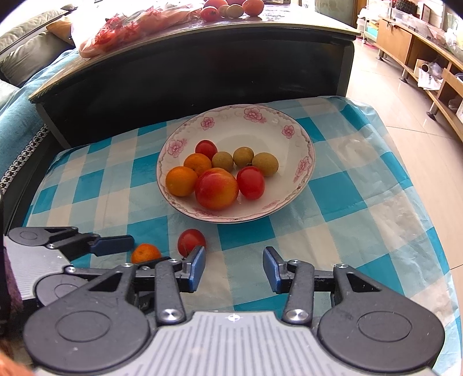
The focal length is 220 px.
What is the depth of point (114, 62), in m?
0.249
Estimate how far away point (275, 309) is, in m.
0.177
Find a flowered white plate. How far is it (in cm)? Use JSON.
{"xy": [261, 128], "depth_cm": 28.0}
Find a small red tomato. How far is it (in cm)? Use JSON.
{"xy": [251, 182], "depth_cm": 21.6}
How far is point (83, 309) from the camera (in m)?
0.052
